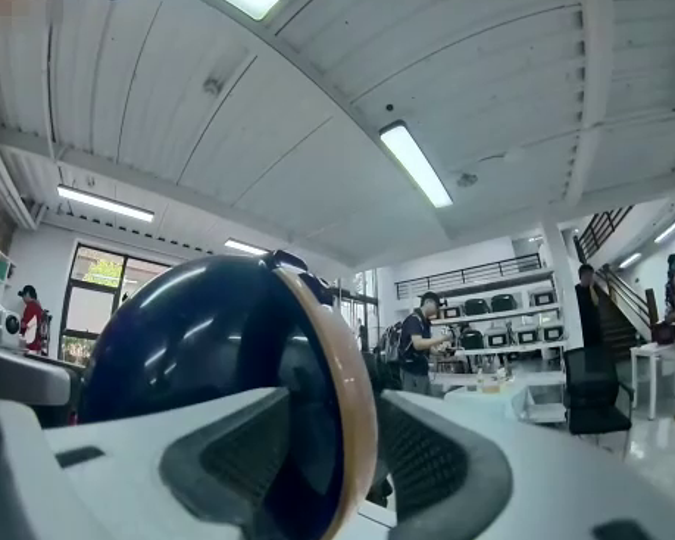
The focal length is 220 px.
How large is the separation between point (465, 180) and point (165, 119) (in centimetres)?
258.1

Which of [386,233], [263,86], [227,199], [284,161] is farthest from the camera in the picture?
[386,233]

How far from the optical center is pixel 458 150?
5.983 ft

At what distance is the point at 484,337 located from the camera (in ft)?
7.687

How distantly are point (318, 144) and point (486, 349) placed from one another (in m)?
2.834

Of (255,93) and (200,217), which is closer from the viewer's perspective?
(255,93)

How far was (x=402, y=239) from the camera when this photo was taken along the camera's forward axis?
3.440m

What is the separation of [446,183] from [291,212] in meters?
1.881

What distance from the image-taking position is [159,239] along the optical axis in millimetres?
3229

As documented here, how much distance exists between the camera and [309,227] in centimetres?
313.8

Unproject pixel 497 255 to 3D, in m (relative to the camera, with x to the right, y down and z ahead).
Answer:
(5.311, -0.542, 6.466)

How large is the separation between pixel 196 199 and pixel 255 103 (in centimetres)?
140.7

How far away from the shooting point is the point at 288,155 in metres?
1.917

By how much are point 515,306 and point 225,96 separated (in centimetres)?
345.3

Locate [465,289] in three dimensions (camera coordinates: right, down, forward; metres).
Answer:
(1.670, 0.236, 2.663)

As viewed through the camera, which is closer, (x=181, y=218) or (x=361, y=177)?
(x=361, y=177)

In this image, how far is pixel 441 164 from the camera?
2.009 metres

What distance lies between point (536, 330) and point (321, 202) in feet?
9.477

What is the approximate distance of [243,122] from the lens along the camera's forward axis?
1.550 metres

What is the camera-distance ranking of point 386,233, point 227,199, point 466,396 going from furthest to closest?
point 386,233
point 227,199
point 466,396

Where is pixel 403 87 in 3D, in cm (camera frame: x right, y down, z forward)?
(46.9, -130.8, 131.8)

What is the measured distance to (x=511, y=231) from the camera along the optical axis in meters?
2.662
